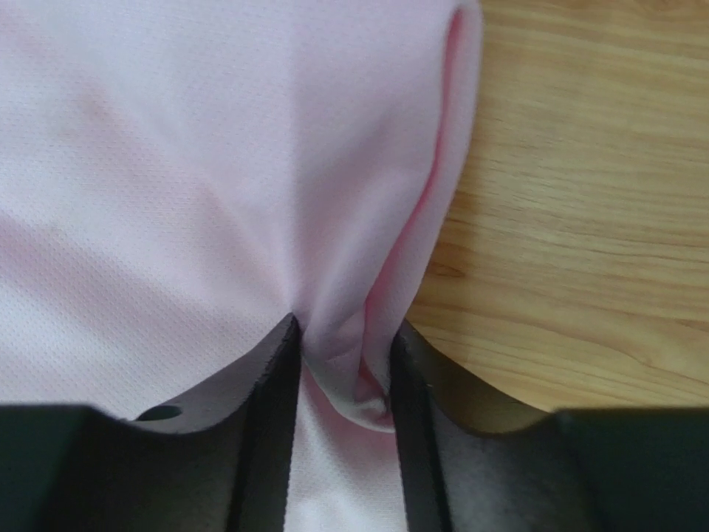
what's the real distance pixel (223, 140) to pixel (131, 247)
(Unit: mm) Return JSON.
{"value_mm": 48}
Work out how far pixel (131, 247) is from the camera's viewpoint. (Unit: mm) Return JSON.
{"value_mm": 147}
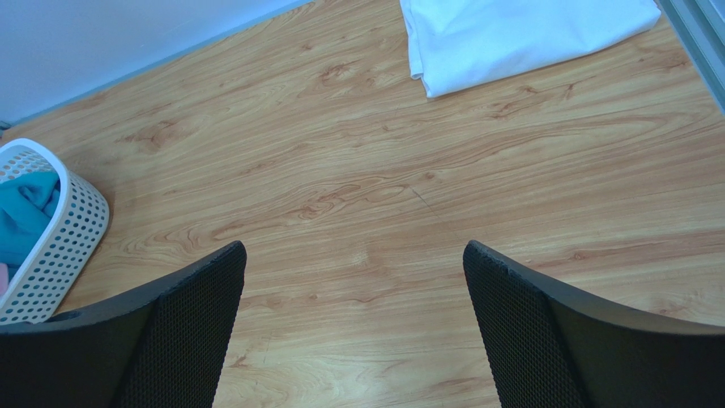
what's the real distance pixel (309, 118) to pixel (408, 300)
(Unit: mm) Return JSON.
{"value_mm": 266}
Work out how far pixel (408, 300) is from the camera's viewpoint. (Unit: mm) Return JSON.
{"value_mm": 362}
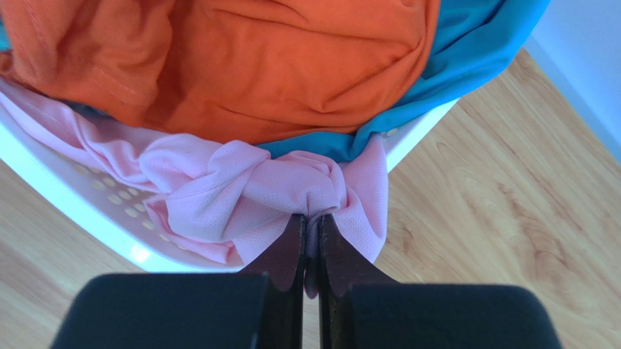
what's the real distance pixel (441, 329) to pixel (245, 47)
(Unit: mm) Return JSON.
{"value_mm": 189}
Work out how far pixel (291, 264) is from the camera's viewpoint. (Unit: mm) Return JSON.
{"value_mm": 84}
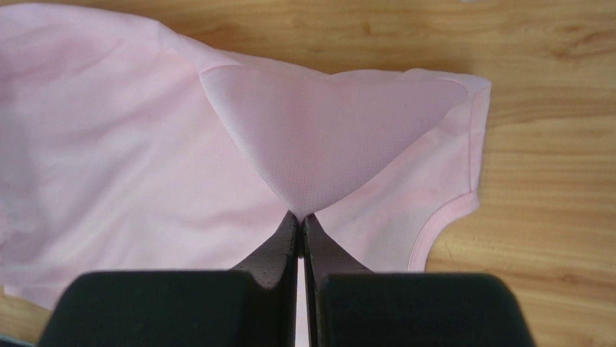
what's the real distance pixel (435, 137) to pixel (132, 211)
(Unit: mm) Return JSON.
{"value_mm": 329}
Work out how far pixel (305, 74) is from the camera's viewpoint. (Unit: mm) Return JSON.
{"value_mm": 242}
